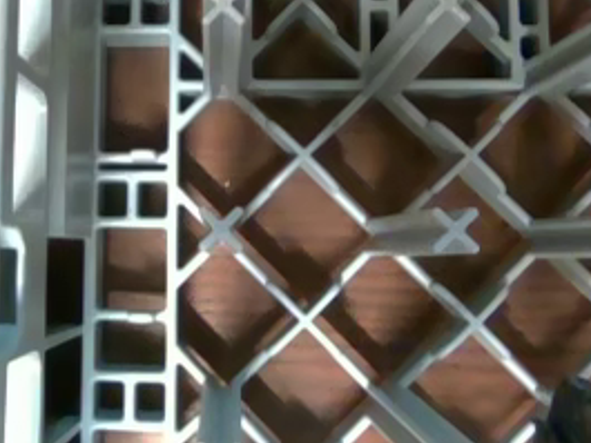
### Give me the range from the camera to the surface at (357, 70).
About 25.0 centimeters.

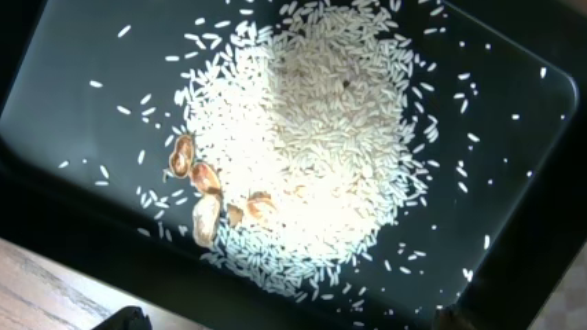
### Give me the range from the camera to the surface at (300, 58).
About 20.8 centimeters.

